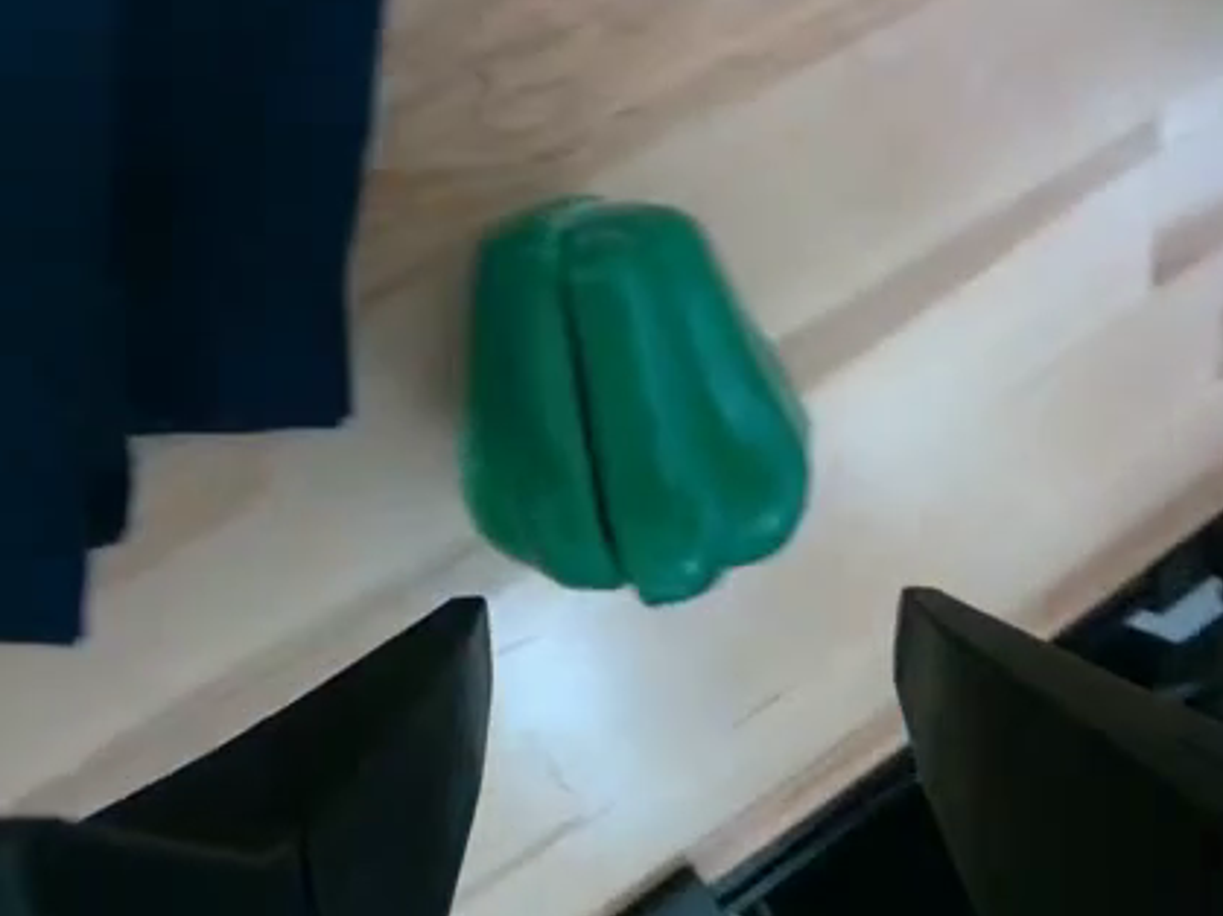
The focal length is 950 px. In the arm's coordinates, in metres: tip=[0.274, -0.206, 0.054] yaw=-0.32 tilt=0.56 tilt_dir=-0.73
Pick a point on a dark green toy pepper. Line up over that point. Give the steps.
Dark green toy pepper: at (629, 439)
Spot straight below the gripper: (633, 577)
Gap right in the image ≈ 0.003 m
Gap up in the image ≈ 0.016 m
Image right, in the arm's axes = (cos(yaw), sin(yaw)) = (cos(-0.32), sin(-0.32)) = (0.949, -0.315)
Image up, in the arm's axes = (-sin(yaw), cos(yaw)) = (0.315, 0.949)
Move = gap right * image right + gap up * image up = 0.003 * (0.949, -0.315) + 0.016 * (0.315, 0.949) = (0.008, 0.014) m
Goal = tip + move = (0.274, -0.206) + (0.008, 0.014) = (0.282, -0.192) m
Length of the move = sqrt(0.008^2 + 0.014^2) = 0.016 m
Lined up before moving (within 0.02 m)? 0.016 < 0.02, so yes
